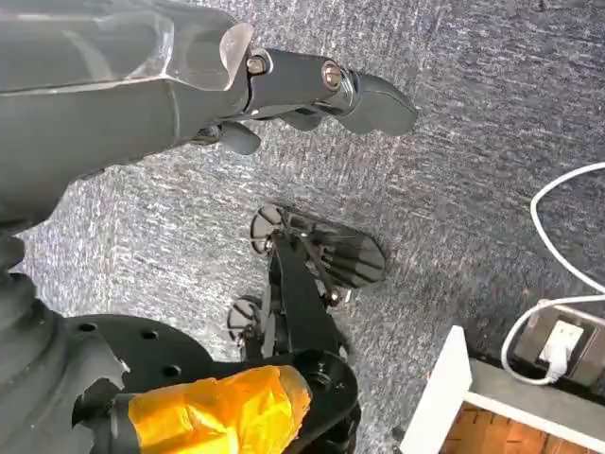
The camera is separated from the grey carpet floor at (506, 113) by 545 mm.
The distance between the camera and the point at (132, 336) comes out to 222 mm.
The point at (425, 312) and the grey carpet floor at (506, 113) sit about 321 mm from each other.
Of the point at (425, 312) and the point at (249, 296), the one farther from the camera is the point at (249, 296).
